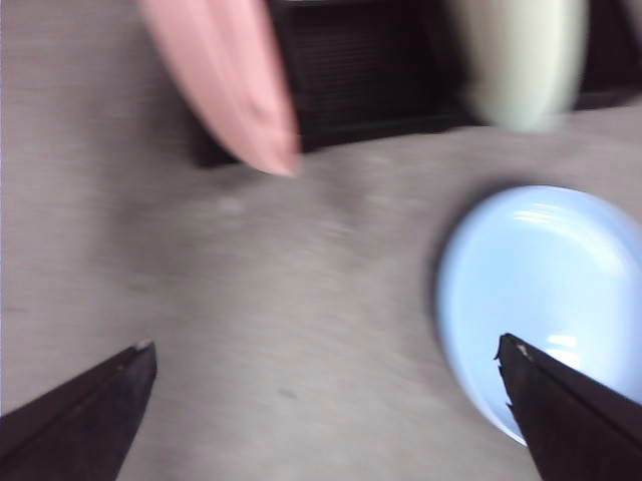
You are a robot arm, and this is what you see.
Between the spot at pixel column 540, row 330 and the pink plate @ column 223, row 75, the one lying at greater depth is the spot at pixel column 540, row 330.
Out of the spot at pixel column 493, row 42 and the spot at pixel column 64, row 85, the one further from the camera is the spot at pixel column 64, row 85.
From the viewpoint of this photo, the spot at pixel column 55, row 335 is 29.4 centimeters away.
